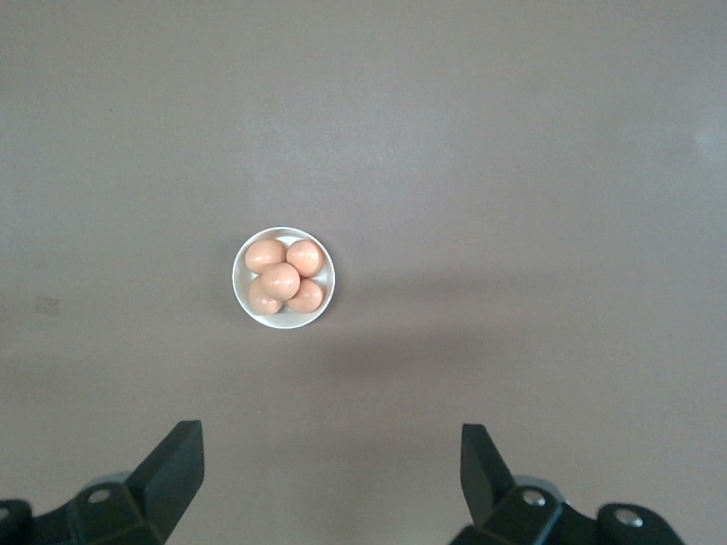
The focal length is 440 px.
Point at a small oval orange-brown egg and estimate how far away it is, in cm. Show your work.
Position in the image: (307, 301)
Endpoints: (298, 311), (316, 284)
Apparent size = √((316 - 298)² + (311 - 284)²) = 32 px
Actual size ≈ 3.9 cm
Distance from the camera = focal length × actual size / apparent size = 440 × 3.9 / 32 = 53.6 cm
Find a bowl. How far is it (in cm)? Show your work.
Position in the image: (286, 318)
Endpoints: (232, 278), (334, 278)
Apparent size = 334 - 232 = 102 px
Actual size ≈ 12.1 cm
Distance from the camera = focal length × actual size / apparent size = 440 × 12.1 / 102 = 52.2 cm
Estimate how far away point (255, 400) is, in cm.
58.1
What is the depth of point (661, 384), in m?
0.577
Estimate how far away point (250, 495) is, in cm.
60.1
